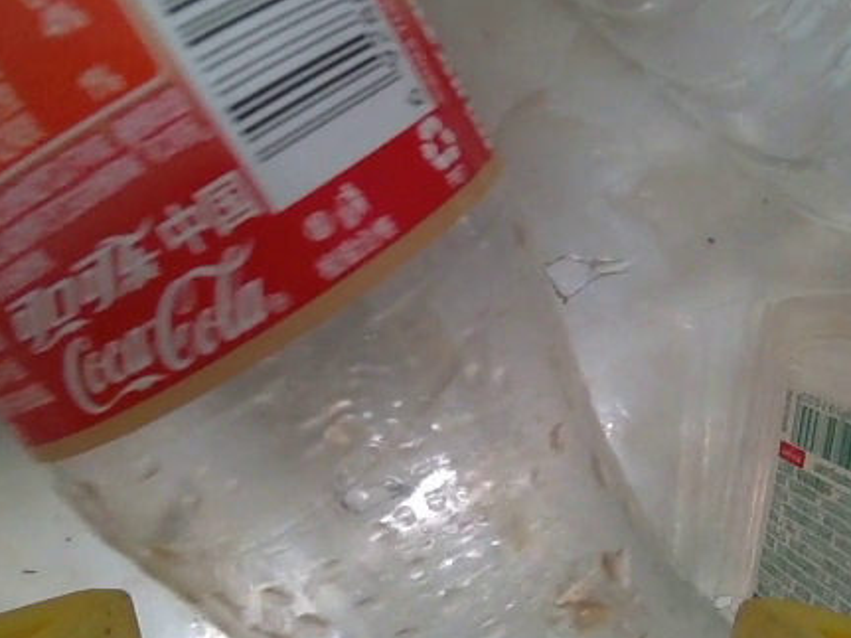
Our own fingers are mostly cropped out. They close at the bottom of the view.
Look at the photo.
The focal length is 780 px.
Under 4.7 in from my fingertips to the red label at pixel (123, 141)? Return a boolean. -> True
